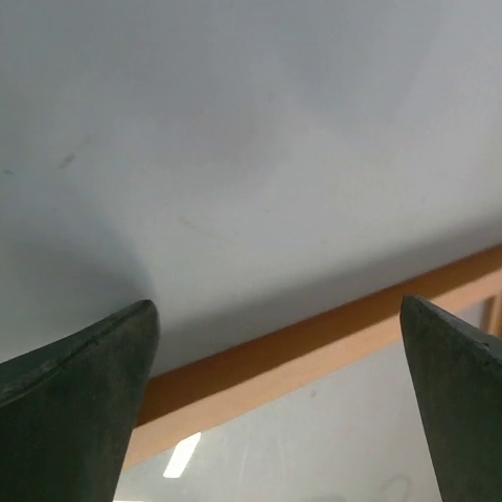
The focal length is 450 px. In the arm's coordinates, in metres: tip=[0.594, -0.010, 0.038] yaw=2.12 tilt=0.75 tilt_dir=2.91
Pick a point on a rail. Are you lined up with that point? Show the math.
Rail: at (320, 340)
Going straight down, the gripper lands at: (244, 287)
Offset right in the picture ~ 0.027 m
Offset up in the picture ~ -0.026 m
Picture right, in the arm's axes = (cos(yaw), sin(yaw)) = (cos(2.12), sin(2.12)) = (-0.522, 0.853)
Picture up, in the arm's axes = (-sin(yaw), cos(yaw)) = (-0.853, -0.522)
Move = offset right * picture right + offset up * picture up = 0.027 * (-0.522, 0.853) + (-0.026) * (-0.853, -0.522) = (0.008, 0.037) m
Target = tip + move = (0.594, -0.010) + (0.008, 0.037) = (0.602, 0.027) m
Length of the move = sqrt(0.008**2 + 0.037**2) = 0.038 m
Lined up (within 0.02 m)? 0.038 >= 0.02, so no
